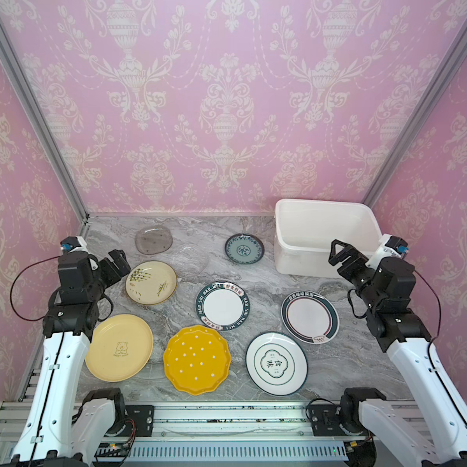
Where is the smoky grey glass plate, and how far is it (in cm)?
(151, 240), 115.1 cm
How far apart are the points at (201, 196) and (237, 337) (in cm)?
58.7
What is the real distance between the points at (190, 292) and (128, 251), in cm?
30.5
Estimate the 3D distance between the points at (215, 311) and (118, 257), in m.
0.398
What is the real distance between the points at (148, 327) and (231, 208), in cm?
61.9
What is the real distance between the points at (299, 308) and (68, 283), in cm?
71.8
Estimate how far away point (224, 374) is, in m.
0.817
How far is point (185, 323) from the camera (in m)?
0.932
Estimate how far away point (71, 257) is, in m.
0.570
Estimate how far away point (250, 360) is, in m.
0.846
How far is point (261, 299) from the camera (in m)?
0.988
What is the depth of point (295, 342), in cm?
86.9
